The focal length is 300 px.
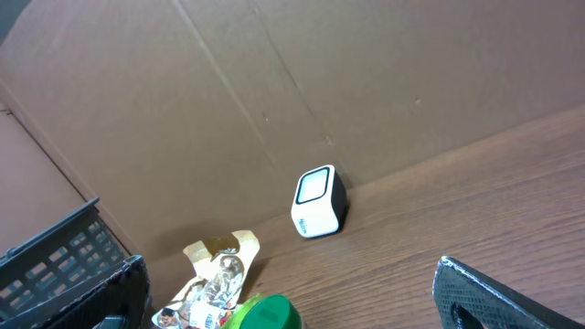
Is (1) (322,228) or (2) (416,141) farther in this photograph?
(2) (416,141)

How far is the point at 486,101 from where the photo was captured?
525 millimetres

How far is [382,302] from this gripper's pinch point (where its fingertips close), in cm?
31.5

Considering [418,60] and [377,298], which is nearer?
[377,298]

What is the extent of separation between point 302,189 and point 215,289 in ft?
0.800

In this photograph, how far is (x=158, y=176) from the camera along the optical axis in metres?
0.841

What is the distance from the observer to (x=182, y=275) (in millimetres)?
757

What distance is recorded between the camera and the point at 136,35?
66.9cm

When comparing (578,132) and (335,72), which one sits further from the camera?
(335,72)

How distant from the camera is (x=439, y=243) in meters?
0.388

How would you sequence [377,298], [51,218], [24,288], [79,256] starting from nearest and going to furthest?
[377,298], [24,288], [79,256], [51,218]

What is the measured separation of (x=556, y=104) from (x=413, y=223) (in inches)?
12.95

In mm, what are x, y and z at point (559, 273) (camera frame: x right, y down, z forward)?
(254, 104, 277)

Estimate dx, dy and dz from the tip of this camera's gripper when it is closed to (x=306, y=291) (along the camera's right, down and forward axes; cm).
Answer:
(2.6, 16.1, 35.4)

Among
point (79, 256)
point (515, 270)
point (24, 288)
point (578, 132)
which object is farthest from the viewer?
point (79, 256)

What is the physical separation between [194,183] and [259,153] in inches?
8.95

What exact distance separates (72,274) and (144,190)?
388mm

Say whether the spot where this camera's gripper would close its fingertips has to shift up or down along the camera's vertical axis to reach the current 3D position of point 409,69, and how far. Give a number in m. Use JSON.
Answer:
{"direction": "up", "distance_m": 0.205}

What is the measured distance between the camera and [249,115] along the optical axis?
2.210 ft

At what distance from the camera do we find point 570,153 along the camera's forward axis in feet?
1.311

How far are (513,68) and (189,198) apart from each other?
31.08 inches

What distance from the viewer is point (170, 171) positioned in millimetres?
816

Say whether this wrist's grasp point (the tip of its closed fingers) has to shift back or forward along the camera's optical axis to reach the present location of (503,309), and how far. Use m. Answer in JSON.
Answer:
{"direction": "back", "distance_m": 0.029}

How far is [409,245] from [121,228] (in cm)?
94.2

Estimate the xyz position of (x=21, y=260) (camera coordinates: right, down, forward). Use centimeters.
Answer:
(-41.5, 15.1, 45.4)

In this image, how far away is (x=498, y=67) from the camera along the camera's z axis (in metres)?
0.498

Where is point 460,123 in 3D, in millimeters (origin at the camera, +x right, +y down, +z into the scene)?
(320, -74, 553)
